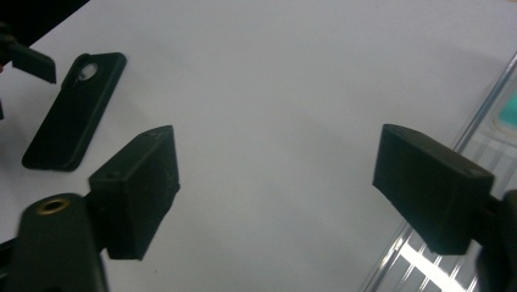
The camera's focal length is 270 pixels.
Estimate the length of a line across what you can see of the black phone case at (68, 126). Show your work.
Physical size ~ 16.2 cm
Edges: (47, 168), (108, 53)
Size in the image = sqrt((108 - 47)**2 + (168 - 53)**2) = 130 px
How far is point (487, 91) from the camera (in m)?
0.206
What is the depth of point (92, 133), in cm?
29.7
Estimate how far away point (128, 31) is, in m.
0.377
